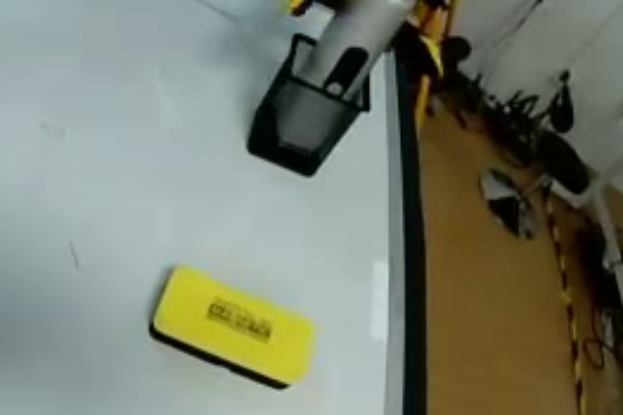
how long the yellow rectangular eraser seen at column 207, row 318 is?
10.8cm.

